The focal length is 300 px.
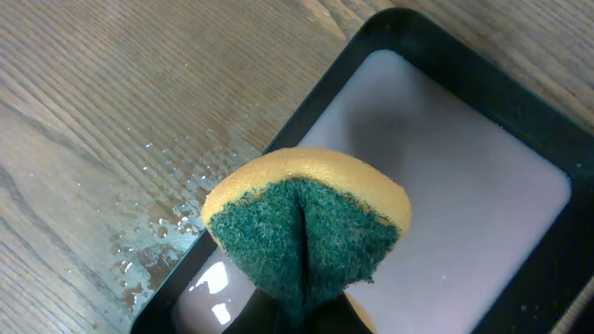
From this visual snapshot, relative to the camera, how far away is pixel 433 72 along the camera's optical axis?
0.687 ft

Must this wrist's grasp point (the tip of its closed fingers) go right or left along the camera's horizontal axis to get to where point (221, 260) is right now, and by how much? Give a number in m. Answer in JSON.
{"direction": "left", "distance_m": 0.054}

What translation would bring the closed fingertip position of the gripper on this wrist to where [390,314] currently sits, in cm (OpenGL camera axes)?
(6.3, -6.6, -10.9)

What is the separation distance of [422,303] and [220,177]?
0.544ft

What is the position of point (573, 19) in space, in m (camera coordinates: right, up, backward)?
(0.196, 0.106, -0.214)

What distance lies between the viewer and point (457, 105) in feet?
0.691

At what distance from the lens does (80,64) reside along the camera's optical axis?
0.758 feet

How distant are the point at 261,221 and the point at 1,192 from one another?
0.269 metres

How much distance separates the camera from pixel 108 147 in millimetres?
226

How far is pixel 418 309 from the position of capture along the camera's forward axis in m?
0.203

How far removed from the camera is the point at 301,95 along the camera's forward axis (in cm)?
22.1

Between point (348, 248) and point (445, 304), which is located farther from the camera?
point (445, 304)

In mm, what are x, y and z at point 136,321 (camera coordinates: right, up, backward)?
(-94, -89, -173)

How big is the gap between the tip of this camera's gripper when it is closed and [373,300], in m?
0.135

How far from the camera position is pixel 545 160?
204mm

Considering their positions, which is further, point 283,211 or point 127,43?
point 127,43

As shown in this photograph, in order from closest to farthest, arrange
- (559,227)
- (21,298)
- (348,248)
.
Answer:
(348,248), (559,227), (21,298)

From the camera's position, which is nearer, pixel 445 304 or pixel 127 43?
pixel 445 304

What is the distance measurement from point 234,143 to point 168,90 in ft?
0.214

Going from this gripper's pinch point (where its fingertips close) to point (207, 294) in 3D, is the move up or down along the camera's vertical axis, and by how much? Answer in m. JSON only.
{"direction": "down", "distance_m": 0.056}

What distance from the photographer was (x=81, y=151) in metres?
0.226

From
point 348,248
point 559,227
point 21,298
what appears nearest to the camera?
point 348,248

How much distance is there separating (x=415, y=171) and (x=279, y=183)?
0.163m

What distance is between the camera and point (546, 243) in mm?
196

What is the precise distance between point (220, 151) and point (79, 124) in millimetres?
112

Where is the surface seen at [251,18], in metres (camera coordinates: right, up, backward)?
(-0.036, 0.113, -0.227)

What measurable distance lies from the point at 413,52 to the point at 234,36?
0.131 meters
